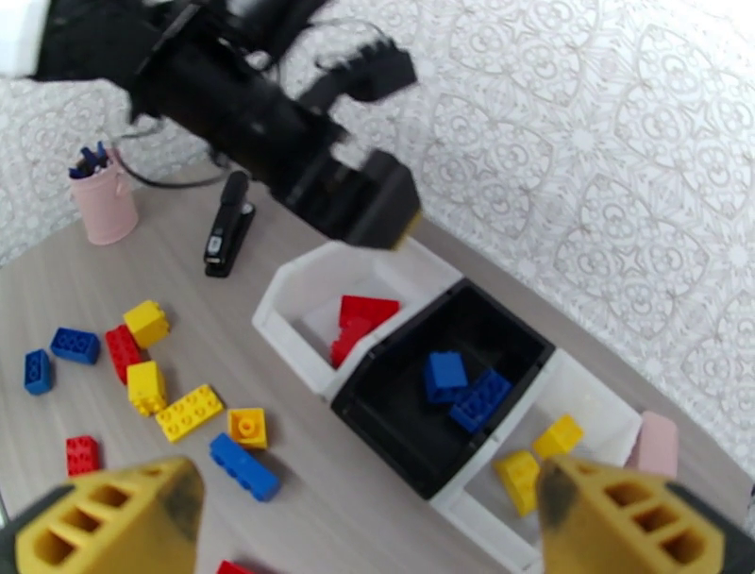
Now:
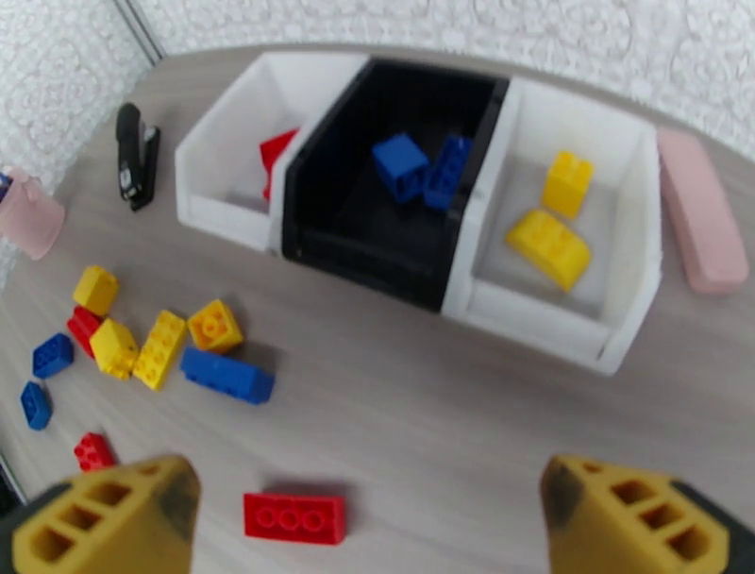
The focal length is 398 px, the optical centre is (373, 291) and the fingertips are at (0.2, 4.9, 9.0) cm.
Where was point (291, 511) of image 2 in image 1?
out of view
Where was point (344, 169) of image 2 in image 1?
[403, 360]
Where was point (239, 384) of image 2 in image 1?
[254, 483]
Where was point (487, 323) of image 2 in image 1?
[459, 522]
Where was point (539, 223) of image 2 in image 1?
[523, 463]
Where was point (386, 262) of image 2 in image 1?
[408, 453]
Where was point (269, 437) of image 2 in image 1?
[258, 529]
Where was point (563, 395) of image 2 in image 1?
out of view
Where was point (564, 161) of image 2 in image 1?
[564, 424]
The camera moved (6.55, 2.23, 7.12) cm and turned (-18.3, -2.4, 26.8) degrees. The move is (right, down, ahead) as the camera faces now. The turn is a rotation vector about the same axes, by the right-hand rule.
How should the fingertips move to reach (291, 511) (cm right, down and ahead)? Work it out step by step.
Match in image 1: out of view, so can't triangulate
Estimated depth ≈ 21.3 cm
Right of the camera ≈ -5.1 cm
Down from the camera ≈ 13.7 cm
From the fingertips = (right, down, depth) - fingertips = (-5.1, 13.7, 21.3) - (0.2, 4.9, 9.0) = (-5.3, 8.8, 12.3) cm
Between the fingers? no
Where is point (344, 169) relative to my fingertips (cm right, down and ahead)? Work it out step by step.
Match in image 1: (403, 360)
Lens distortion: small
With the camera's turn undone = (403, 360) rotated by (18.3, 2.4, -26.8) degrees = (418, 211)
Parallax in x = 418 - 344 = 74 px
Pixels from centre = 418 - 373 = 45 px
Depth = (focal length × move right - pixels from centre × move ahead) / parallax = (398 × 6.55 - 45 × 7.12) / 74 = (2606.9 - 320.4) / 74 = 2286.5 / 74 = 30.9 cm
Right of the camera ≈ -2.3 cm
Down from the camera ≈ -9.8 cm
From the fingertips = (right, down, depth) - fingertips = (-2.3, -9.8, 30.9) - (0.2, 4.9, 9.0) = (-2.5, -14.7, 21.9) cm
Between the fingers? no
